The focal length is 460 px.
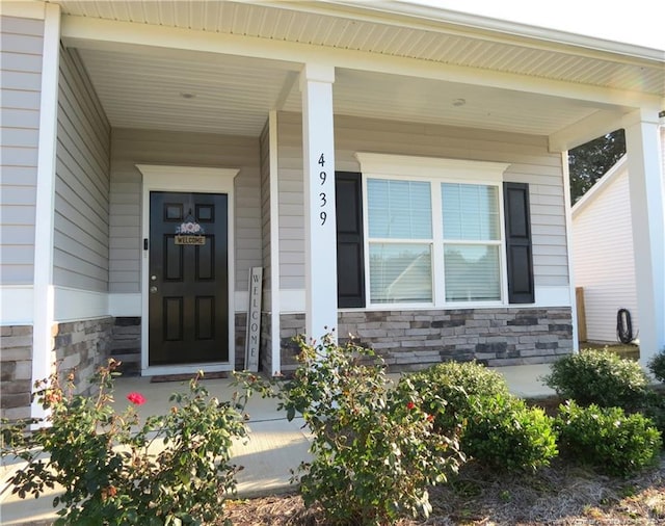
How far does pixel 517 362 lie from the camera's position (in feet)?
17.5

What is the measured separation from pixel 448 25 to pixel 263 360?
354 cm

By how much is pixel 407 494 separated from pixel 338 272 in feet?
10.3

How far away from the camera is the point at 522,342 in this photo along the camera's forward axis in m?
5.40

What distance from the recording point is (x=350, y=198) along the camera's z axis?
4941mm

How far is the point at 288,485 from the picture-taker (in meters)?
2.24

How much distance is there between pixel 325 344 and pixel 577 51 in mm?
3265

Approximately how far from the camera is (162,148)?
505cm

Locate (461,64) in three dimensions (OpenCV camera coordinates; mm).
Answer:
(1068, -1635, 3801)

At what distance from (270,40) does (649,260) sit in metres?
3.96

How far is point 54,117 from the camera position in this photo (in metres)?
2.95

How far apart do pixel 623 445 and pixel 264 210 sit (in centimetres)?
382

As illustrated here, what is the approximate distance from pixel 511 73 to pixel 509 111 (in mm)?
1095

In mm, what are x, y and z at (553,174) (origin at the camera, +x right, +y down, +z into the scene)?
(2760, -1111, 5754)

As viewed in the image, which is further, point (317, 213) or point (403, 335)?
point (403, 335)

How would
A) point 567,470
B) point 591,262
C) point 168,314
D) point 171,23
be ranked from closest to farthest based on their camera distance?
1. point 567,470
2. point 171,23
3. point 168,314
4. point 591,262

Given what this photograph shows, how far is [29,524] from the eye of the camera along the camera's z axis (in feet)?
6.22

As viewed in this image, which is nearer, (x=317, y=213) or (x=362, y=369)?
(x=362, y=369)

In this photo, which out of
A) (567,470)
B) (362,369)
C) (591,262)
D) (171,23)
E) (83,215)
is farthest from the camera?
(591,262)

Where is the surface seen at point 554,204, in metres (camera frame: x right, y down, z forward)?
(2.76, -0.73, 5.72)

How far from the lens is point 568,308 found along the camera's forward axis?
18.6 ft

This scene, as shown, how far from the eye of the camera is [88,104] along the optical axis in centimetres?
395

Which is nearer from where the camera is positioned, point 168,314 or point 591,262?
point 168,314
